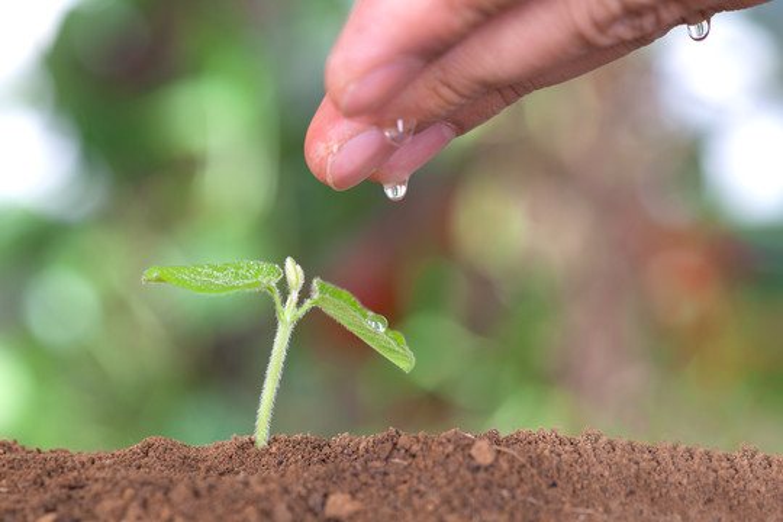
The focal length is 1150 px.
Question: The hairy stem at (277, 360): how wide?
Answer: 0.1 in

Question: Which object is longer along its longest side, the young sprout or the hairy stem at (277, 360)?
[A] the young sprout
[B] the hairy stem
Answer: A

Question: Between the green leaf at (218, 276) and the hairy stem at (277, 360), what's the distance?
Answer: 0.7 in

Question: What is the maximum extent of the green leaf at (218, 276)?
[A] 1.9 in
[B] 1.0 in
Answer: B

